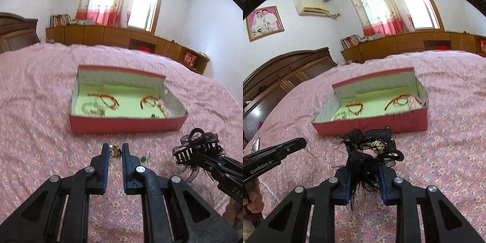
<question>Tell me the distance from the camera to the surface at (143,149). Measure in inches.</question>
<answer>8.7 inches.</answer>
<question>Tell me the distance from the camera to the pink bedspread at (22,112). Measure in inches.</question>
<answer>8.3 inches.</answer>
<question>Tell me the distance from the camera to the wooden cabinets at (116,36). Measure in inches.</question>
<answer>67.8 inches.</answer>
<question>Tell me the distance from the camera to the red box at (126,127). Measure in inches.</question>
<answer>8.7 inches.</answer>
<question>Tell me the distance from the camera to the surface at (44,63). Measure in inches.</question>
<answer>16.1 inches.</answer>
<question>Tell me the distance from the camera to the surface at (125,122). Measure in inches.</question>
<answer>8.3 inches.</answer>
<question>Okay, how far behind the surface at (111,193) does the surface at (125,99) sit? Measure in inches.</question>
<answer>6.9 inches.</answer>
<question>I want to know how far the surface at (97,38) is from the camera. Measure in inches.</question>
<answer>65.8 inches.</answer>
